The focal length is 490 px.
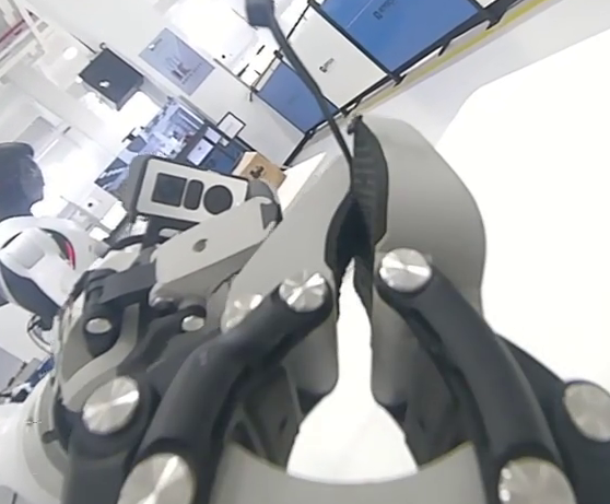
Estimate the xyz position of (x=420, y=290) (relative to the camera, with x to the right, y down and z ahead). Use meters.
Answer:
(0.020, 0.006, 0.084)

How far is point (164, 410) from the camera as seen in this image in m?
0.08

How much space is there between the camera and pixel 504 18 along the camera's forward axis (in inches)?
114.16

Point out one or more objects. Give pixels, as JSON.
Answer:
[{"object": "black zip tie", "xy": [296, 62]}]

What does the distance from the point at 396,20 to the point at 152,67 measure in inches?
84.92

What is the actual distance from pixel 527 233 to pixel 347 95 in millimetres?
4509

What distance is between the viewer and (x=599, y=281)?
0.30 m

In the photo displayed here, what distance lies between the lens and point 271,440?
0.300 feet

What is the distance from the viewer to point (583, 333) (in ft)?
0.97

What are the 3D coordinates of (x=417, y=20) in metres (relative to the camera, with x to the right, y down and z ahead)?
(0.858, -1.791, 3.413)

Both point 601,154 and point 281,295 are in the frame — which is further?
point 601,154

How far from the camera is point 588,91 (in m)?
0.42

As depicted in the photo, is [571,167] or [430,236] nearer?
[430,236]

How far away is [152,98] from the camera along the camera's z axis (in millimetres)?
4620

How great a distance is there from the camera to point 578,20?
6.541 ft

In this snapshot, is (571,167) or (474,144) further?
(474,144)

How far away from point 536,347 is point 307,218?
27.7cm

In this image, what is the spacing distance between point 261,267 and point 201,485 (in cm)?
4.1
